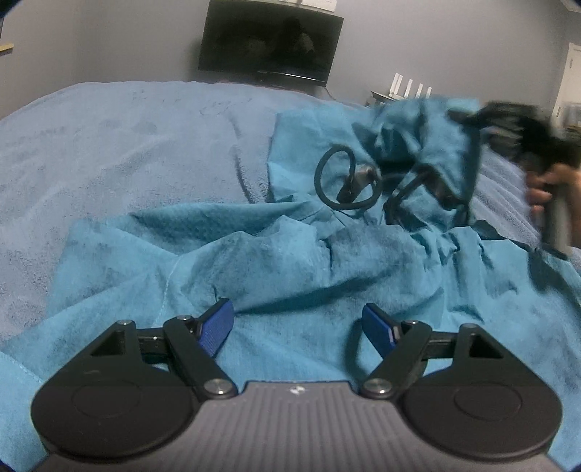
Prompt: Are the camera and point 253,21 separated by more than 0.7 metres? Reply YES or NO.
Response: YES

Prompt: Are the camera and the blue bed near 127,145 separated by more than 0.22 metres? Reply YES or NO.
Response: YES

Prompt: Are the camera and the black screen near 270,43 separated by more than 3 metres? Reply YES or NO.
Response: NO

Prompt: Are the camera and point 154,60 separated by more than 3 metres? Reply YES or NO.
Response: NO

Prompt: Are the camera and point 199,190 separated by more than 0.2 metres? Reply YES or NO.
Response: YES

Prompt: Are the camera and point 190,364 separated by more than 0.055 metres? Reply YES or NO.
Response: YES

